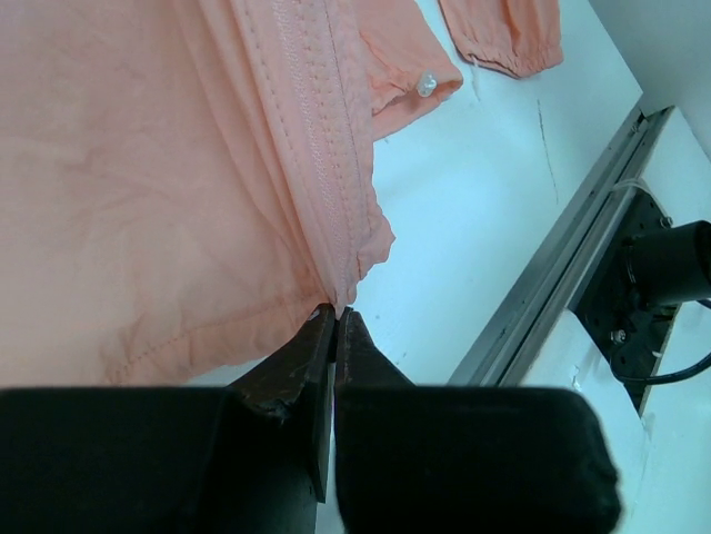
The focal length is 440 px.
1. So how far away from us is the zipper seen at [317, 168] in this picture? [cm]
14.6 cm.
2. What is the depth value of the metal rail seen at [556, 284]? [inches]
13.6 in.
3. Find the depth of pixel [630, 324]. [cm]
35.9 cm.
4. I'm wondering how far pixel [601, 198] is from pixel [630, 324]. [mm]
130 mm.
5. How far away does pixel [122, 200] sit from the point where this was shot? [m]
0.187 m.
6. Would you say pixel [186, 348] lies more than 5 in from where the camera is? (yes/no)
Yes.
